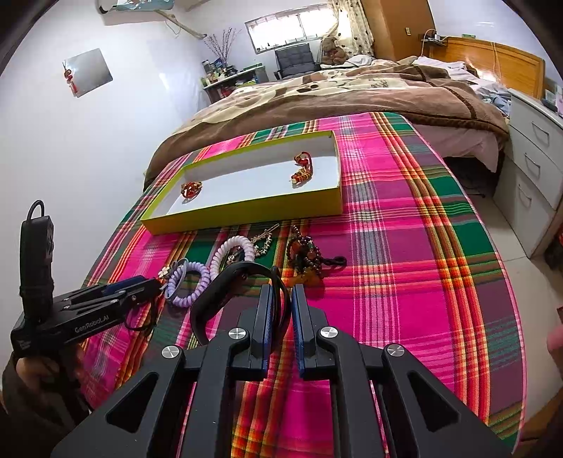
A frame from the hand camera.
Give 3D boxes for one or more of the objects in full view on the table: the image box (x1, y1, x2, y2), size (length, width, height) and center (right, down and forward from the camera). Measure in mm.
dark beaded bracelet: [286, 225, 347, 277]; [68, 36, 26]; [17, 14, 179] mm

